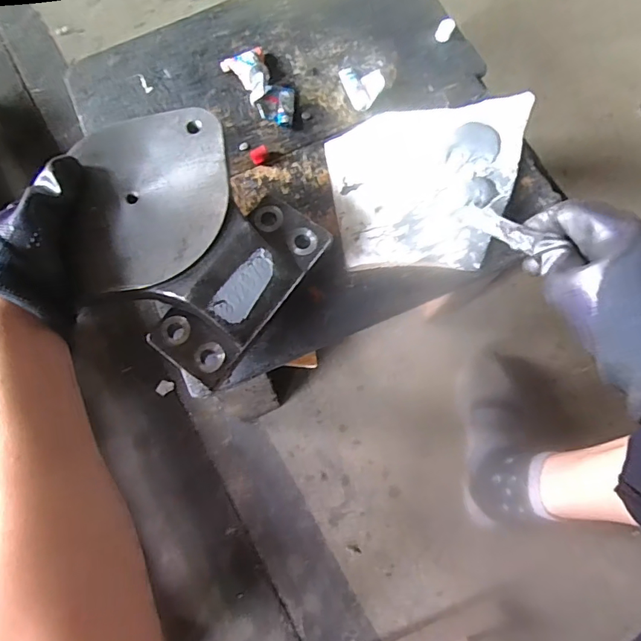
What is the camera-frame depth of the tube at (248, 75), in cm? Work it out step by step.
Edges: (227, 57), (260, 98)
Real size parallel to the image plane ~ 4.7 cm
Size in the image = sqrt((260 - 227)**2 + (98 - 57)**2) = 53 px
Focal length ~ 480 px
Depth = focal length * real size / size in the image = 480 * 4.7 / 53 = 42.6 cm
